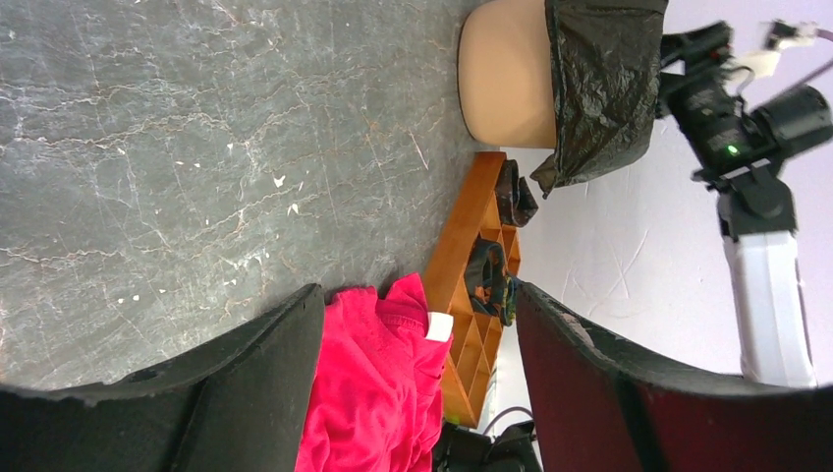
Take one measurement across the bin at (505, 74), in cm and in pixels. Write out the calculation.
Real size ≈ 12.5 cm
Opposite edges: (458, 79), (550, 72)
Size in the image = √((550 − 458)² + (79 − 72)²) = 92 px
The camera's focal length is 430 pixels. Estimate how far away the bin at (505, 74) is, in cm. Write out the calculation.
Distance from the camera = focal length × real size / size in the image = 430 × 12.5 / 92 = 58.4 cm
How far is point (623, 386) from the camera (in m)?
0.069
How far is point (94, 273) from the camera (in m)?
0.194
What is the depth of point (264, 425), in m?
0.092
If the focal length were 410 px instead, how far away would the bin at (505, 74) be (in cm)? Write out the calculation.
Distance from the camera = focal length × real size / size in the image = 410 × 12.5 / 92 = 55.7 cm
